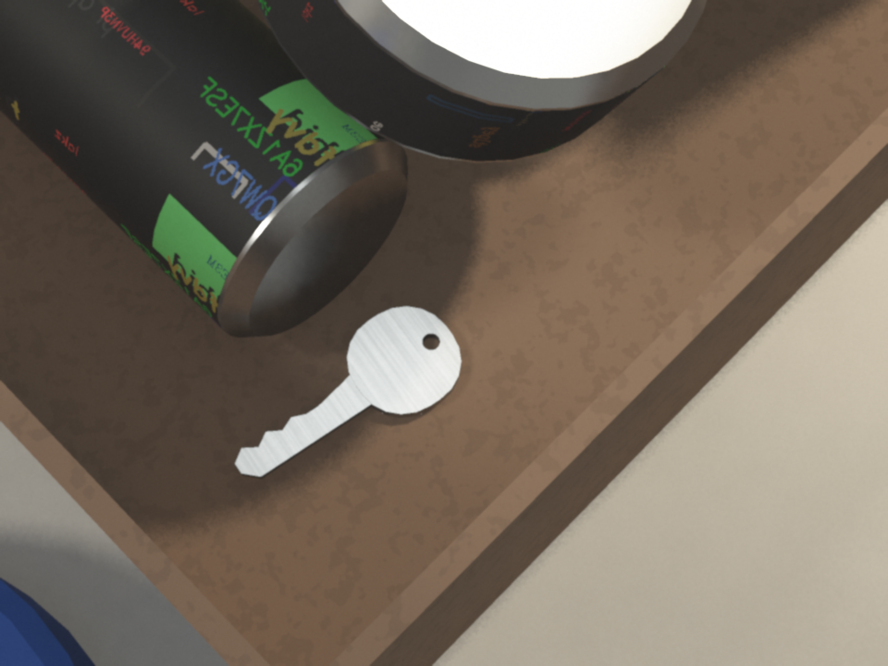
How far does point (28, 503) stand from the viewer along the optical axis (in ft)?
0.985

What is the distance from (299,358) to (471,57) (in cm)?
9.8

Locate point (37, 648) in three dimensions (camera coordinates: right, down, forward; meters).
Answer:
(-0.074, 0.058, 0.256)

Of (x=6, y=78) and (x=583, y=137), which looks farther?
(x=583, y=137)

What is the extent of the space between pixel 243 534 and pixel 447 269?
0.075 metres

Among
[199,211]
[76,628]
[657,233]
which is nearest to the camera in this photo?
[199,211]

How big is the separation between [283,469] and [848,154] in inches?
5.25

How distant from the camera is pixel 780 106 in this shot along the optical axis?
33.2 cm

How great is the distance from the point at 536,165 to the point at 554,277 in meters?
0.029

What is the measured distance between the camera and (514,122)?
0.807 feet

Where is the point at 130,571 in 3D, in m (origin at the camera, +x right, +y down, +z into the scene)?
(-0.066, 0.050, 0.295)

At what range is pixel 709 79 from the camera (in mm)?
334

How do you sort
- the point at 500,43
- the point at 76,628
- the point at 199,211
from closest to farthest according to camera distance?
the point at 500,43, the point at 199,211, the point at 76,628

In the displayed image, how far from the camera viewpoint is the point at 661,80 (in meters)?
0.334

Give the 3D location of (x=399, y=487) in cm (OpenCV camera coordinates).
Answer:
(-1.0, 3.3, 29.9)

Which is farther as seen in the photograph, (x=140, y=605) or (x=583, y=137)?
(x=583, y=137)

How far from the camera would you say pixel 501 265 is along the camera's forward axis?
1.040 ft

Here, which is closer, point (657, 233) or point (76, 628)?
point (76, 628)

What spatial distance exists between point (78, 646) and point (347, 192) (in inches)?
4.19

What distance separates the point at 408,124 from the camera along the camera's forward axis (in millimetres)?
251

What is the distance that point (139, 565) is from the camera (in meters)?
0.220

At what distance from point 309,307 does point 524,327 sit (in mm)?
48

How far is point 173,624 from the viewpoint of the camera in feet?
0.955
